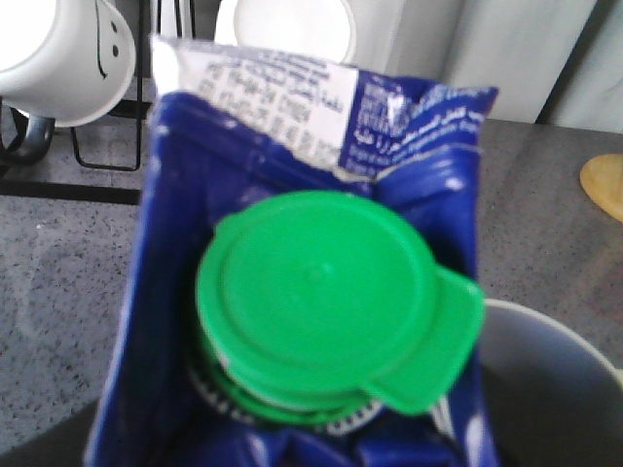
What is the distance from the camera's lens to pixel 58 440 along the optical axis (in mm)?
66

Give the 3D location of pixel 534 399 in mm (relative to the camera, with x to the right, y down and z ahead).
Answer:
(34, 29, 74)

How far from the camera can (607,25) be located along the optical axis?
46.4 cm

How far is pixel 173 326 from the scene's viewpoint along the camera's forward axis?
0.226 ft

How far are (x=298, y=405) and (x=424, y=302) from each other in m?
0.021

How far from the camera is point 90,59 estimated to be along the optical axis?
246mm

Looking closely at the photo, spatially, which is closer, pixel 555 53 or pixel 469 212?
pixel 469 212

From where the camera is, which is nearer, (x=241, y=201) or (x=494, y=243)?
(x=241, y=201)

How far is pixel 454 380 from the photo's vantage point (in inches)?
2.61

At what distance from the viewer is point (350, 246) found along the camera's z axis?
0.068m

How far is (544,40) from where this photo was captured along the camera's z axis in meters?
0.484

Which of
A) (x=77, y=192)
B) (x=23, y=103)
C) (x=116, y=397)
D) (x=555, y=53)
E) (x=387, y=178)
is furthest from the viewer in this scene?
(x=555, y=53)

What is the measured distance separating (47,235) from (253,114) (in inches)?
11.61

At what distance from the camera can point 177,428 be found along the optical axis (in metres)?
0.068

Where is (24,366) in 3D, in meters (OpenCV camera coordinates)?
(-0.149, 0.080, 0.249)

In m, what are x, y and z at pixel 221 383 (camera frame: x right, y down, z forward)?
(-0.013, 0.024, 0.067)

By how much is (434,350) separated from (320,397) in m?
0.016

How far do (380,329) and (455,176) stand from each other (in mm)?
27

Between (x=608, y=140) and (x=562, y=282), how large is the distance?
272mm

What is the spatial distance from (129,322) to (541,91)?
21.48 inches

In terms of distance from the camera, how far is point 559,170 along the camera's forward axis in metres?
0.475

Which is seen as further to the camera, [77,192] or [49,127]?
[77,192]

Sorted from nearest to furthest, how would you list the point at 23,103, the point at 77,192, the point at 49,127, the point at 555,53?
the point at 23,103 → the point at 49,127 → the point at 77,192 → the point at 555,53
